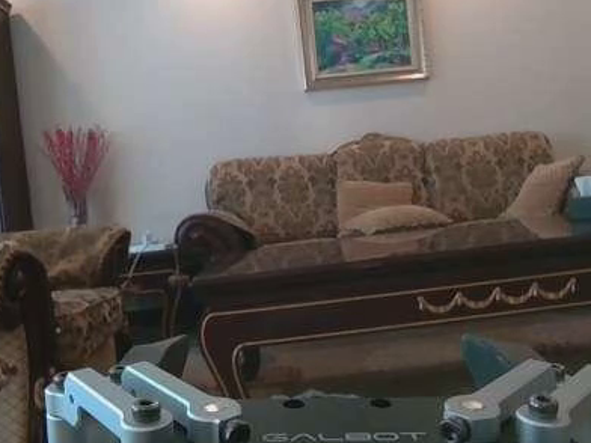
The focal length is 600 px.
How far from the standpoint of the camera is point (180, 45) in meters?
3.758

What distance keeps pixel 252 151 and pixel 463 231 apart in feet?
6.197

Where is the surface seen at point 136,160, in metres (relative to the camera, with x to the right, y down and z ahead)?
(-1.010, -0.388, 3.760)

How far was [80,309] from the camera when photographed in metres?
1.775

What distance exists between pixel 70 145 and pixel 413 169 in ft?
6.767

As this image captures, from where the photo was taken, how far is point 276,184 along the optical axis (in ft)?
11.463

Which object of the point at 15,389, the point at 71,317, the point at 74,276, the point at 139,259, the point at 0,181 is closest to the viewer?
the point at 15,389

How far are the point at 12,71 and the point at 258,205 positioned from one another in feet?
5.812

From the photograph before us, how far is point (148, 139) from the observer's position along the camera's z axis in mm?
3762

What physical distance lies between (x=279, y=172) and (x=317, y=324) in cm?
194.8

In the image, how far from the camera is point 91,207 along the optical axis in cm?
374.7

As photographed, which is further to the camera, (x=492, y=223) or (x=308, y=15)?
(x=308, y=15)

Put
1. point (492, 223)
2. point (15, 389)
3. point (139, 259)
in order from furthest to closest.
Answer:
1. point (139, 259)
2. point (492, 223)
3. point (15, 389)

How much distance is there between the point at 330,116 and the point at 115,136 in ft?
4.523

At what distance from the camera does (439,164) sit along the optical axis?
3538mm

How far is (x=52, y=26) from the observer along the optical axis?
3.721 m

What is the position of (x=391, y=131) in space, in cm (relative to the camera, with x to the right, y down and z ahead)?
(61.7, -57.8, 382.2)

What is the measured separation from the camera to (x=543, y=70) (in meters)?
3.841

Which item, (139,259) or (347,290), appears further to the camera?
(139,259)

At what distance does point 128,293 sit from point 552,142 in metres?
2.851

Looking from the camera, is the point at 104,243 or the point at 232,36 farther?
the point at 232,36

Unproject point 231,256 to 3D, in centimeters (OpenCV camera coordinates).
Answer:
(-24.4, 13.5, 227.0)

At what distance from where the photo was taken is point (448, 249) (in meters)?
1.661
